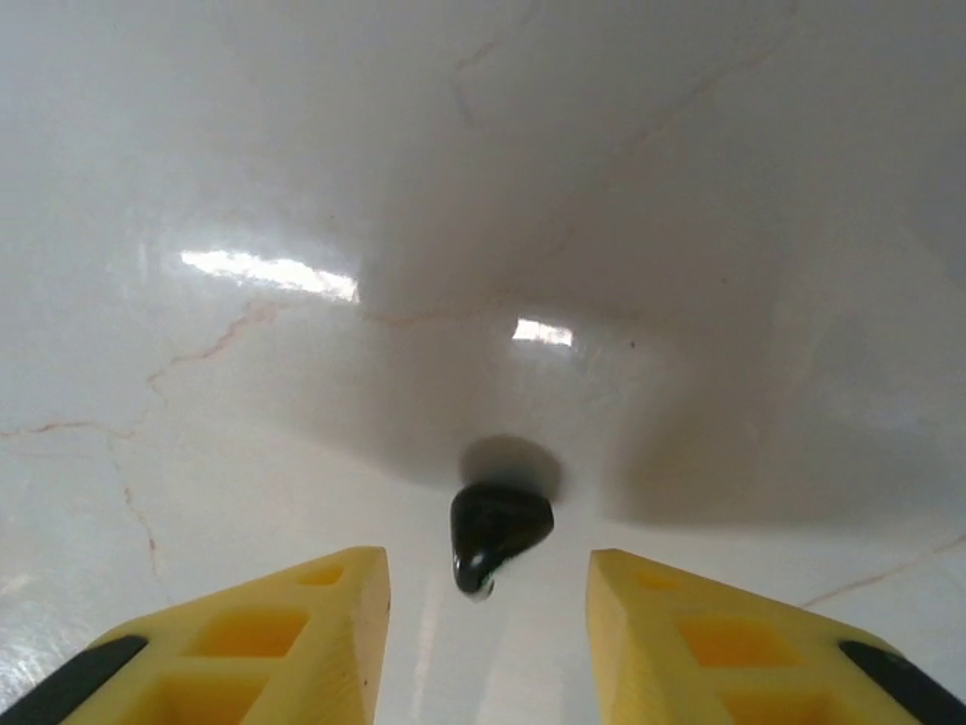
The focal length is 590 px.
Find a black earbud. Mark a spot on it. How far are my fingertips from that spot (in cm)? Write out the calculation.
Where the fingertips would meet: at (488, 575), depth ≈ 9.4 cm
Black earbud: at (498, 532), depth ≈ 9.4 cm
Ahead = object depth - fingertip depth = 9.4 - 9.4 = 0.0 cm
Right of the fingertips ≈ 0.2 cm
Down from the fingertips ≈ -0.7 cm
Straight-line distance = √(ahead² + right² + down²) = √(0.0² + 0.2² + (-0.7)²) = 0.7 cm
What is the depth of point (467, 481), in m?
0.100
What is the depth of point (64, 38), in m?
0.068
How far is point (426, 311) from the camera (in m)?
0.082
